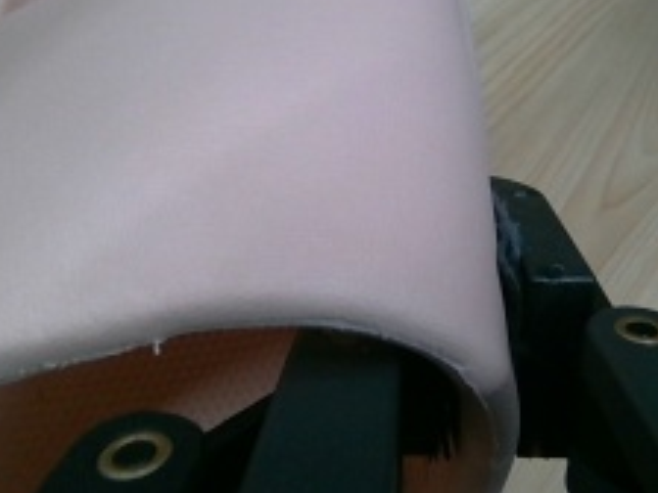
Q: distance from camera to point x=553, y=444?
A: ~0.082 m
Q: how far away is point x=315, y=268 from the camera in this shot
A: ~0.070 m
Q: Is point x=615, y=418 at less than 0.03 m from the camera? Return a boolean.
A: false
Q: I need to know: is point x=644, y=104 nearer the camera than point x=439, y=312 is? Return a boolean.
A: false
